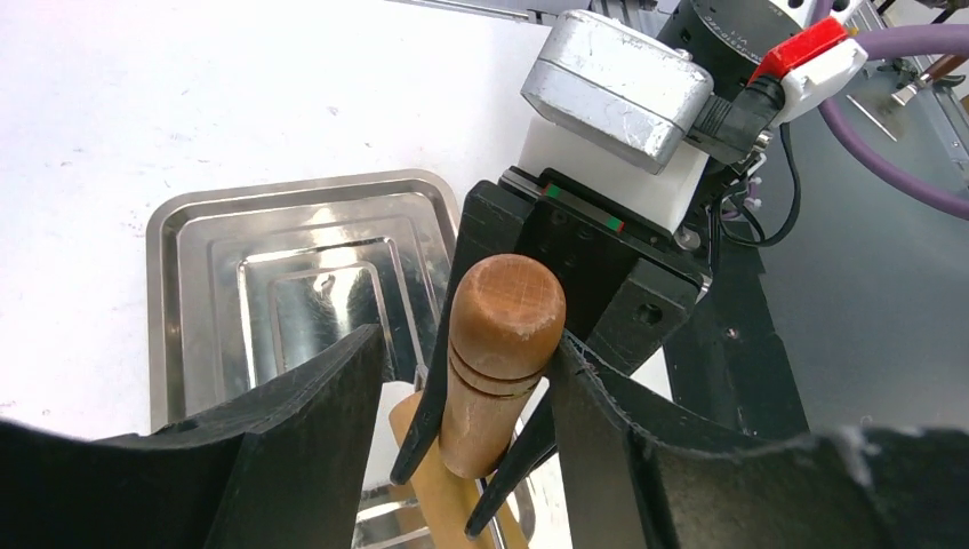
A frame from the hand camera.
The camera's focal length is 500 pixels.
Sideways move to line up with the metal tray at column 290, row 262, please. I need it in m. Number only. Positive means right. -0.161
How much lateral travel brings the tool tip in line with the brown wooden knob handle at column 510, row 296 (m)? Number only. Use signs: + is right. +0.012
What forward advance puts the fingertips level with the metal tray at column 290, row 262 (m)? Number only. 0.198
